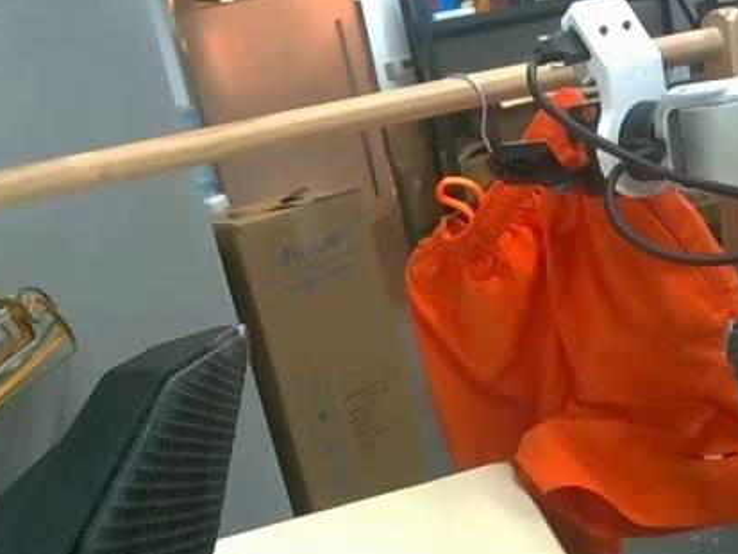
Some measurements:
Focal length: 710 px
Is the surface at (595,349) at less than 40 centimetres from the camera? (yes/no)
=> No.
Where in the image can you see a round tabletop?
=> Not in this picture.
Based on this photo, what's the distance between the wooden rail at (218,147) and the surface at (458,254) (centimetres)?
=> About 20.8 centimetres.
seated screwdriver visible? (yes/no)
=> No.
